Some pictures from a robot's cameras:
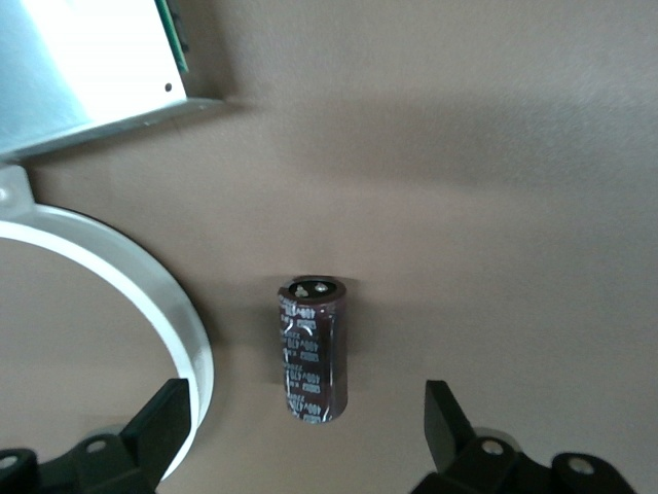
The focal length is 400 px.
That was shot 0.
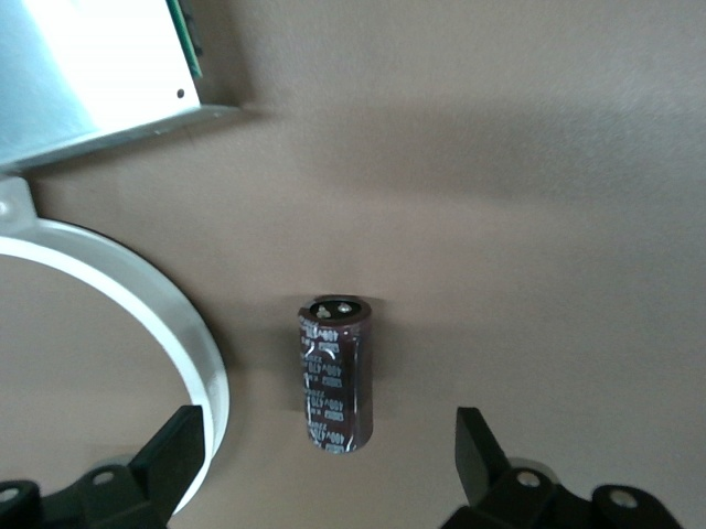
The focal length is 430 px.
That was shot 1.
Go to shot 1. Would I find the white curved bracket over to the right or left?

left

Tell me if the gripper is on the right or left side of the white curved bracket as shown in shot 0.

right

